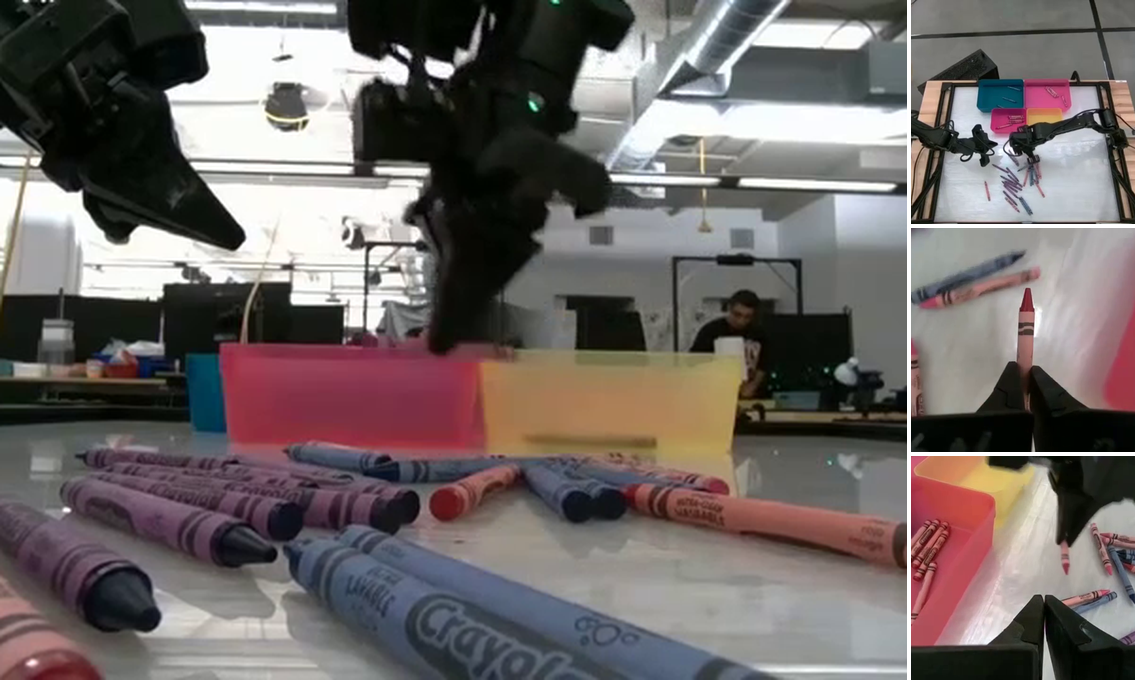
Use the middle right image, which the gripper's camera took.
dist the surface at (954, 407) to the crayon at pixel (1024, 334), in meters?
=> I'd say 0.091 meters.
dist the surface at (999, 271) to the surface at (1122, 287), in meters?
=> I'd say 0.109 meters.
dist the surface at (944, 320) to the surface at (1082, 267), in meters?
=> I'd say 0.120 meters.
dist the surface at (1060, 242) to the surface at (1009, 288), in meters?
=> I'd say 0.058 meters.
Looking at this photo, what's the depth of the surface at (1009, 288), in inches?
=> About 6.2 inches from the camera.
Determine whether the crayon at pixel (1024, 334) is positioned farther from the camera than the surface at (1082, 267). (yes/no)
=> no
